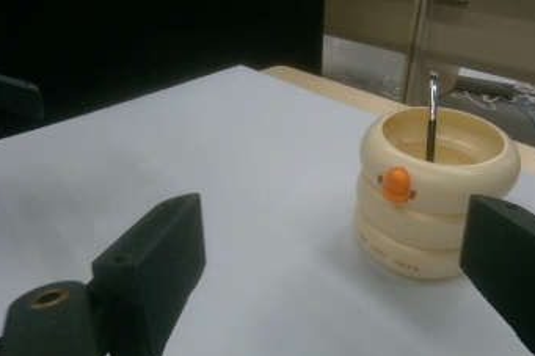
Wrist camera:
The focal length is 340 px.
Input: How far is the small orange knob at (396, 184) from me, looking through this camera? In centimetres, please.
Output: 20.4 cm
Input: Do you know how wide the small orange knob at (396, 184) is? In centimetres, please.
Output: 1.6 cm
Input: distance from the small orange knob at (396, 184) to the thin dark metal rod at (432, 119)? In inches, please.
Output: 3.1 in
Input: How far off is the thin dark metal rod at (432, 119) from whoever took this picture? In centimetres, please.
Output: 25.1 cm
